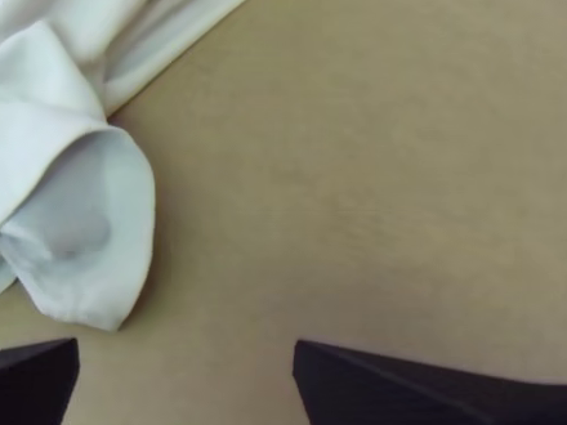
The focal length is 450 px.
> Which is nearer to the camera, would you say: the point at (157, 350) or the point at (135, 17)?
Pretty sure it's the point at (157, 350).
> I want the one farther from the camera, the point at (389, 180) or the point at (93, 417).
The point at (389, 180) is farther.
> camera to the point at (271, 304) distance pls
Give it in cm.
18.1 cm from the camera.
> Checking: how far is the point at (389, 180) from the point at (135, 17) (cm)?
Roughly 18.0 cm in a straight line.
> Give me the range from the camera to the point at (48, 191). Give it in cm.
Depth: 16.3 cm.
> How far does the point at (112, 241) lie from the point of view of this shot (cm)?
The depth is 17.9 cm.
> How far from the point at (271, 304) is the point at (93, 417) (cm)?
About 8.9 cm, straight-line.
